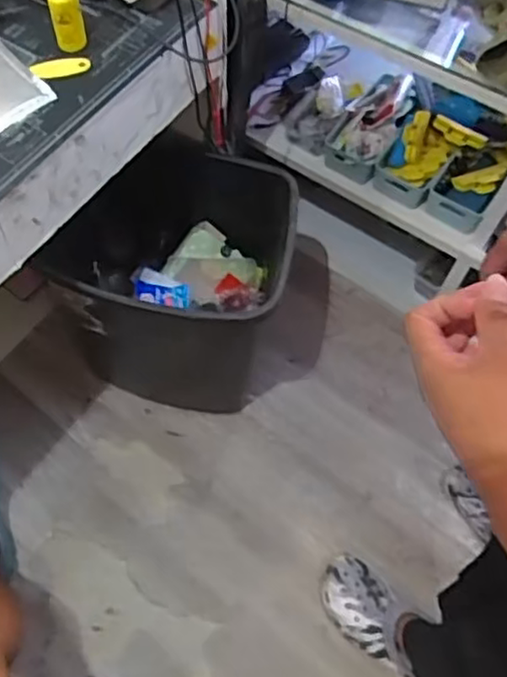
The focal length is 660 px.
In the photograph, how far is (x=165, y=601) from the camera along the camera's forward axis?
1.248 m

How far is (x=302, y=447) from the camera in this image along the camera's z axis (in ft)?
4.513

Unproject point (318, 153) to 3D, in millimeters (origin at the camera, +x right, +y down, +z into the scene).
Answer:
(127, -363, 1282)

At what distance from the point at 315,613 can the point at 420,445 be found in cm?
36.0

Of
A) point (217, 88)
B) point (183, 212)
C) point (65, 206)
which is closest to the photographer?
point (65, 206)

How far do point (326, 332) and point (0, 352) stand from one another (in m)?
0.691

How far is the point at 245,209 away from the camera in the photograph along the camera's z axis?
124.7cm

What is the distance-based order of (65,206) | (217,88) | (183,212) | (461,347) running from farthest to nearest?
(183,212)
(217,88)
(65,206)
(461,347)

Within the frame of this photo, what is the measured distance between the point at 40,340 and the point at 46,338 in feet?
0.048

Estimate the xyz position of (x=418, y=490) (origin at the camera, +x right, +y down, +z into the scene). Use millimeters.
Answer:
(297, 270, 1350)

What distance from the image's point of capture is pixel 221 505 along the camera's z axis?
133.0cm

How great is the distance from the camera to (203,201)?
120.6 cm

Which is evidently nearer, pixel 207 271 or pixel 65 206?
pixel 65 206

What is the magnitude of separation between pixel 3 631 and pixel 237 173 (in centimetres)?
77.5

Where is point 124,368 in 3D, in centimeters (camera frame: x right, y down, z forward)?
(-27.3, 5.9, 139.5)

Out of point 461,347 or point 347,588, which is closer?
point 461,347

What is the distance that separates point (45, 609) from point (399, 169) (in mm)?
1010

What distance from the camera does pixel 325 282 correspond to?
1.505m

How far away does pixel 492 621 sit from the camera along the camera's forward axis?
661 mm

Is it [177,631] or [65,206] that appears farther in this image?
[177,631]

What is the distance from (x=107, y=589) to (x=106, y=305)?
0.559 meters

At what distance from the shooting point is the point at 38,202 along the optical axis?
0.713 meters

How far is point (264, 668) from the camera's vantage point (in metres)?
1.214
